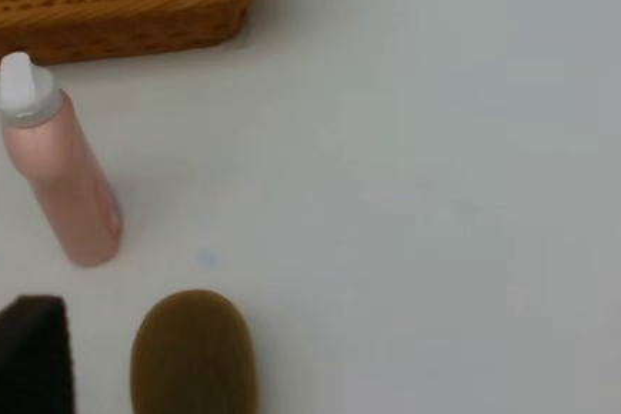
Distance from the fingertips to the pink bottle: 0.294 meters.
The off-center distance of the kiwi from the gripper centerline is 0.058 meters to the left.
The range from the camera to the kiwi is 0.365 meters.
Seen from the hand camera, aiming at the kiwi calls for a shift down.
